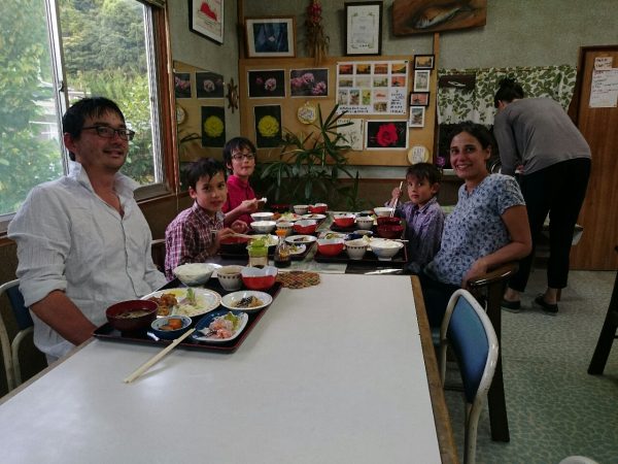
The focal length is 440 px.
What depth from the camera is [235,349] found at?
0.98 m

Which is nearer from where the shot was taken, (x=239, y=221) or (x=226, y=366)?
(x=226, y=366)

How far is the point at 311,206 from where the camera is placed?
8.89 ft

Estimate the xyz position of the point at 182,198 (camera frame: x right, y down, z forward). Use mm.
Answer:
(-843, -224, 2971)

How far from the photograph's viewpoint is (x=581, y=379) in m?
2.14

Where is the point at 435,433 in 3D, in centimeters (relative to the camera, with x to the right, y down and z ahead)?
(20, 32, 70)

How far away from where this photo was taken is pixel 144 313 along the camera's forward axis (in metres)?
1.08

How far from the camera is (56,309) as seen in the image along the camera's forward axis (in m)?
1.21

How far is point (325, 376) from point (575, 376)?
1.86 metres

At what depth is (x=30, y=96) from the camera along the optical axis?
184 cm

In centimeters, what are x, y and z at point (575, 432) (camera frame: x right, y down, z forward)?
(105, 79, 176)

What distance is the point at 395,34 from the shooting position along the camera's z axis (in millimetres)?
3812

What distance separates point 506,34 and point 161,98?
2855 millimetres

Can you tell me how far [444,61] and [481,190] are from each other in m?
2.48

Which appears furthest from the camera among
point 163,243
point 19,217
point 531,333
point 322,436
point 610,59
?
point 610,59

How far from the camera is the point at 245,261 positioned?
5.44 ft

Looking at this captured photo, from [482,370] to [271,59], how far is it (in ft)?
12.0

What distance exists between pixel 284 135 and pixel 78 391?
11.4ft

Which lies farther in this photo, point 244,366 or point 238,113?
point 238,113

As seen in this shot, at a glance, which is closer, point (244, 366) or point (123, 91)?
point (244, 366)

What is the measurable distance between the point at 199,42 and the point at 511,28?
2.55 meters

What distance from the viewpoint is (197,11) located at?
10.2 ft

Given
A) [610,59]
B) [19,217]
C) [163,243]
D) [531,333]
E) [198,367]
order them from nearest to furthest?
[198,367]
[19,217]
[163,243]
[531,333]
[610,59]
